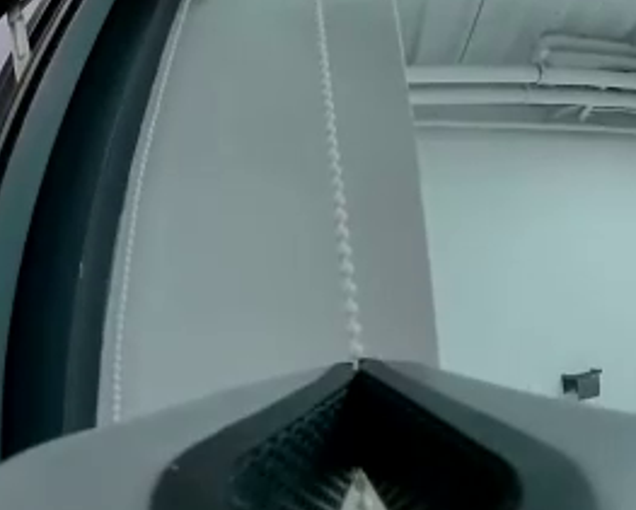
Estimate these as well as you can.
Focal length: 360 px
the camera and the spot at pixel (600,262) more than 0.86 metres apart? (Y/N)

Y

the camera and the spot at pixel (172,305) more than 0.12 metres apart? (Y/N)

Y

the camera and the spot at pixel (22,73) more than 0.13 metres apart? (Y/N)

Y

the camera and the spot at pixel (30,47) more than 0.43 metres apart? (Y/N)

N

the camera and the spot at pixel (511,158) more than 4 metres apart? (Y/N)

N

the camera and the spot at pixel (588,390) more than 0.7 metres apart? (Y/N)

Y

